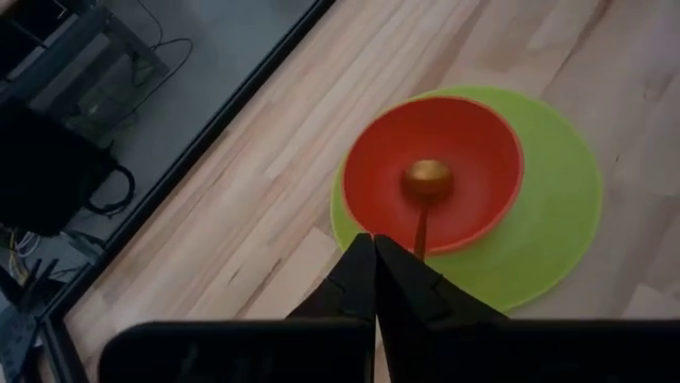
What's the camera's distance to the golden spoon located at (427,178)?
Answer:
34.0 cm
is point (71,119) nearer to camera compared to point (582,262)
(Y/N)
Answer:
N
hey which is further back, point (276,126) or point (583,100)
Answer:
point (276,126)
At what distance from the camera does point (359,173) appear?
Answer:
33.9 cm
